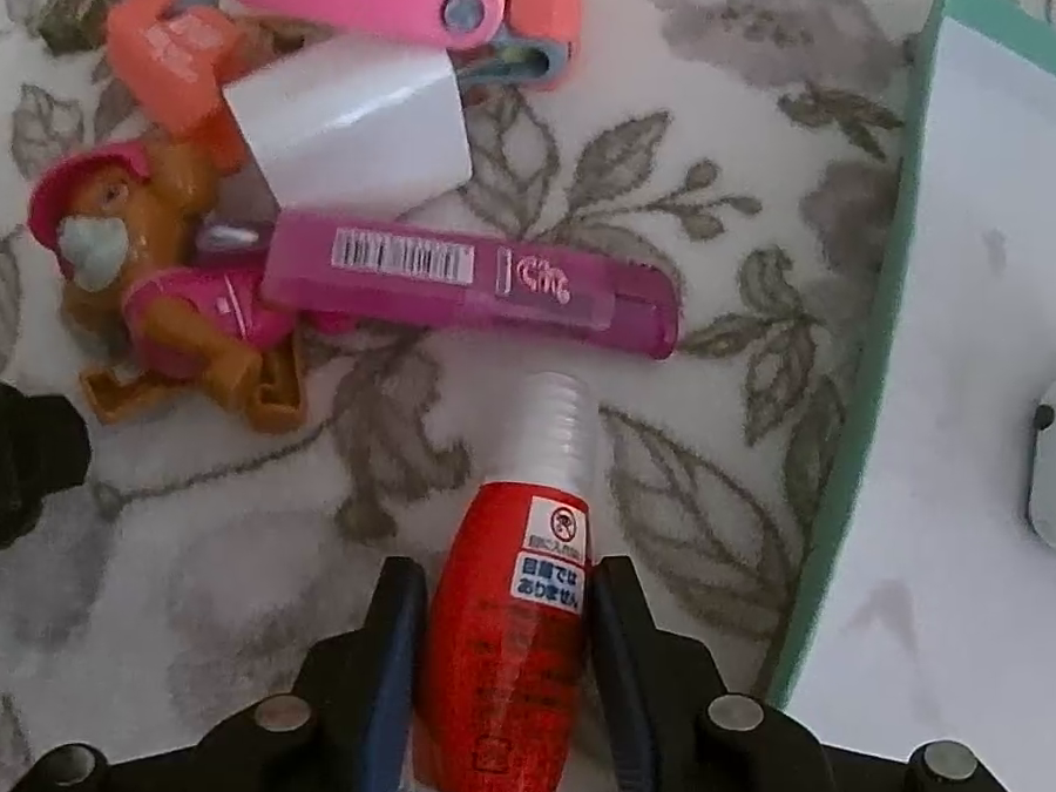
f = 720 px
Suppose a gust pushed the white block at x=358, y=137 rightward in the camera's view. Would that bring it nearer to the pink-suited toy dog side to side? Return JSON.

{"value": "no"}

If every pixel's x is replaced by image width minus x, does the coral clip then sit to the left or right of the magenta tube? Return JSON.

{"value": "right"}

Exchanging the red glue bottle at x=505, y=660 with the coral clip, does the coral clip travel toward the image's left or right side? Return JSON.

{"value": "right"}

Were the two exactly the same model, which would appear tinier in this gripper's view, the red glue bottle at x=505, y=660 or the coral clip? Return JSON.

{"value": "the coral clip"}

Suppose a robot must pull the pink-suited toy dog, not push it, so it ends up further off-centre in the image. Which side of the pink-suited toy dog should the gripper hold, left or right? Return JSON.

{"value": "left"}

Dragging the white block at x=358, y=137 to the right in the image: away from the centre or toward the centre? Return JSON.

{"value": "toward the centre"}

